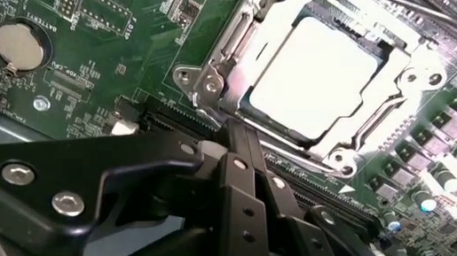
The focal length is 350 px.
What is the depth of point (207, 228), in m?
0.091
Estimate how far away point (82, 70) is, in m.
0.157
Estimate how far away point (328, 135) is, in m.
0.161
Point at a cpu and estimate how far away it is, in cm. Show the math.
Location: (311, 75)
Opposite edges: (286, 126), (345, 37)
Span in pixels = √((345 − 286)² + (126 − 37)²) = 107 px
Real span ≈ 4.3 cm
Depth = focal length × real span / span in pixels = 350 × 4.3 / 107 = 14.1 cm
